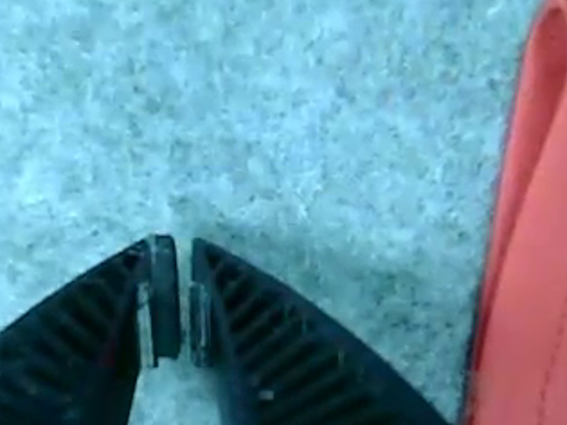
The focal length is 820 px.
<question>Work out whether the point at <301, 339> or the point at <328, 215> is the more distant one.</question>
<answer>the point at <328, 215></answer>
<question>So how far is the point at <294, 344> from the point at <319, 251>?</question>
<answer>0.025 metres</answer>
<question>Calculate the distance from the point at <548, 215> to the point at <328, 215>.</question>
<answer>0.030 metres</answer>
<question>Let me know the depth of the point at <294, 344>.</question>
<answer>0.103 metres</answer>
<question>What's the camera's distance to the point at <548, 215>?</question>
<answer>0.117 metres</answer>
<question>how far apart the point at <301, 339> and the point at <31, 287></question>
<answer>0.047 metres</answer>
